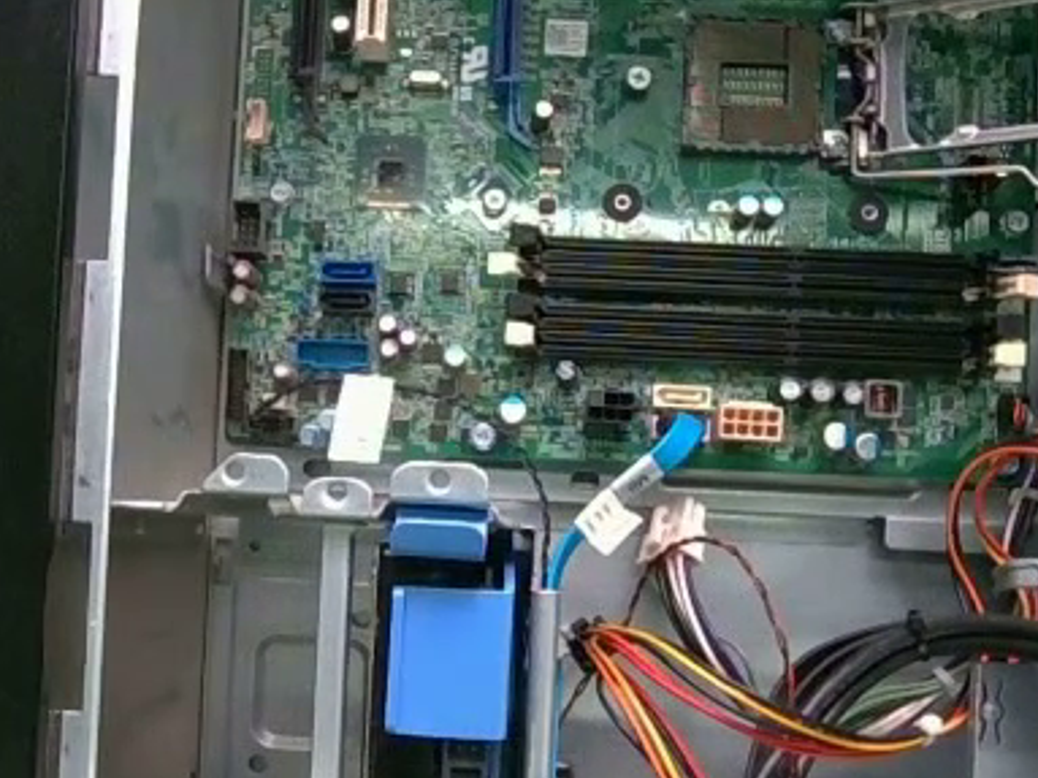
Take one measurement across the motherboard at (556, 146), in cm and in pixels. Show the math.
True size ≈ 23.4 cm
Opposite edges: (238, 136), (1026, 161)
Size in pixels = √((1026 − 238)² + (161 − 136)²) = 788 px
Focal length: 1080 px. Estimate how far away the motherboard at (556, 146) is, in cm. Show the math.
Depth = focal length × true size ÷ size in pixels = 1080 × 23.4 ÷ 788 = 32.1 cm
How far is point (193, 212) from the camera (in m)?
0.297
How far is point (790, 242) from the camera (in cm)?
32.4
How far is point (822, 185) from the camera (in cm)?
32.4
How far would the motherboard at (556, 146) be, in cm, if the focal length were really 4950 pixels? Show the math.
Depth = focal length × true size ÷ size in pixels = 4950 × 23.4 ÷ 788 = 147.0 cm
